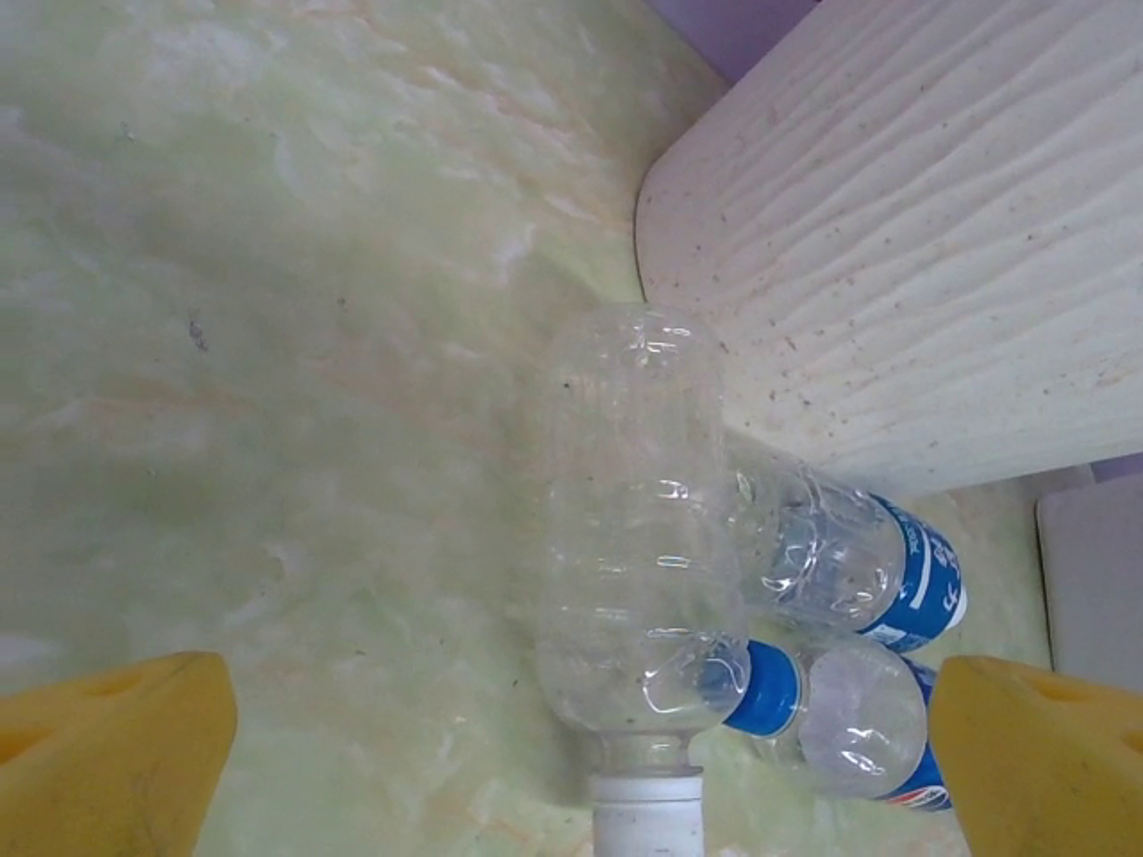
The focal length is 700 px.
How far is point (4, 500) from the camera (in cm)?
15.0
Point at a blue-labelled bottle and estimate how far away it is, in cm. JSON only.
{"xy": [831, 554], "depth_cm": 24.5}
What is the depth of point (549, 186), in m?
0.307
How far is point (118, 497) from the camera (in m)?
0.164
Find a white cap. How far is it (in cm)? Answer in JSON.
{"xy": [649, 816], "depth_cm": 17.9}
